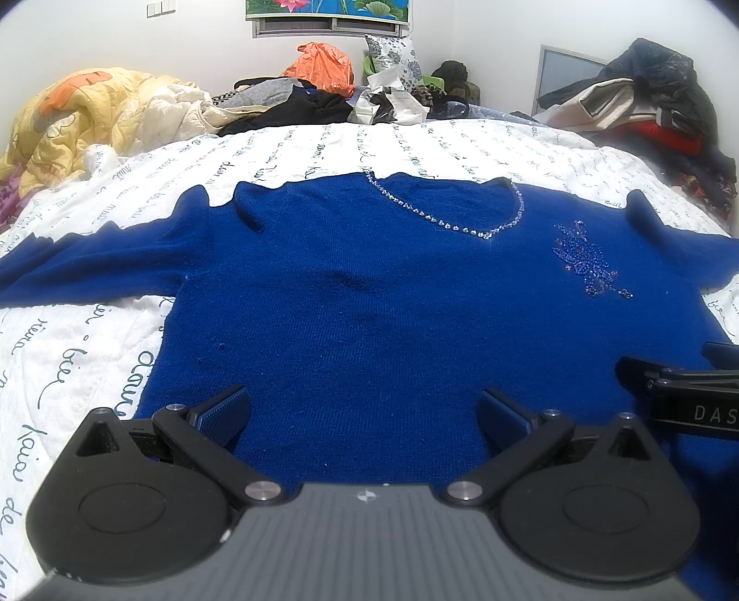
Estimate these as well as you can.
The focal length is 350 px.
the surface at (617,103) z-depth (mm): 1060
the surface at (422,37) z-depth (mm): 2018
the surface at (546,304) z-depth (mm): 203
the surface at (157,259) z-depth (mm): 218
